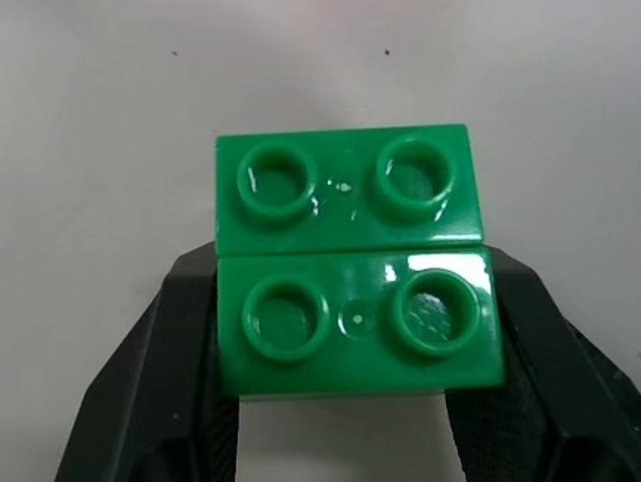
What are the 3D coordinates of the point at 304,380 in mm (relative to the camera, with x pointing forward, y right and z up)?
(70, -2, -17)

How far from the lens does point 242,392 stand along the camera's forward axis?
2.75 inches

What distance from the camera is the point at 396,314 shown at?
70mm

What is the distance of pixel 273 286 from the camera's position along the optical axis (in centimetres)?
7.1

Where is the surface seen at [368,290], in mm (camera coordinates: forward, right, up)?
(73, 6, -6)

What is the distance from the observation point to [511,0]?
13.3cm

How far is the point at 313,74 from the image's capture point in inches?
4.97

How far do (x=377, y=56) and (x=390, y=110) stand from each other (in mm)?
13

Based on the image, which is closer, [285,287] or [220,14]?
[285,287]

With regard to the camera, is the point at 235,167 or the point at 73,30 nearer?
the point at 235,167

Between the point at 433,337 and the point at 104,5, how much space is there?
0.110 meters

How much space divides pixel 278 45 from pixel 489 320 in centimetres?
8.2

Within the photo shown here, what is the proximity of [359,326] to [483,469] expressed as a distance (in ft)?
0.096

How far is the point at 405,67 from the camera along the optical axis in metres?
0.127

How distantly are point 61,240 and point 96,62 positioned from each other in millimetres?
41

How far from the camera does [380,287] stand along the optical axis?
73 mm

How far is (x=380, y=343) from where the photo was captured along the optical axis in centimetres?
7.1

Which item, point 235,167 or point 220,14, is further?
point 220,14

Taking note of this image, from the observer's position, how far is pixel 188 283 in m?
0.080

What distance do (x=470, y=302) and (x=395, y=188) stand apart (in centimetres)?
1.7

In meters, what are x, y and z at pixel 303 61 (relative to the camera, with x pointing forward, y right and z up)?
(0.127, -0.004, 0.040)
